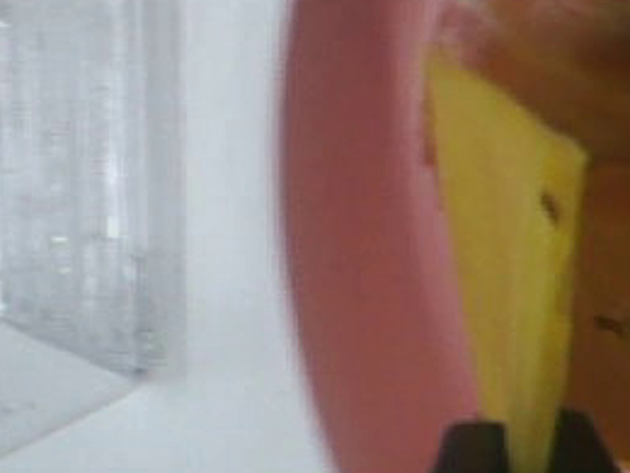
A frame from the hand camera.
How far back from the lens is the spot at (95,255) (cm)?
Roughly 31.6 cm.
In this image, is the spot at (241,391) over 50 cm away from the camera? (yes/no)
No.
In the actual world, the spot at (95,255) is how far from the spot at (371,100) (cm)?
I'd say 13.2 cm.
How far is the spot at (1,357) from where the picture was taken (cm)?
34.0 cm, roughly.
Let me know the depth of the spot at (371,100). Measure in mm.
Depth: 203 mm.
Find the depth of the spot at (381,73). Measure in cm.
Close to 20.2 cm.
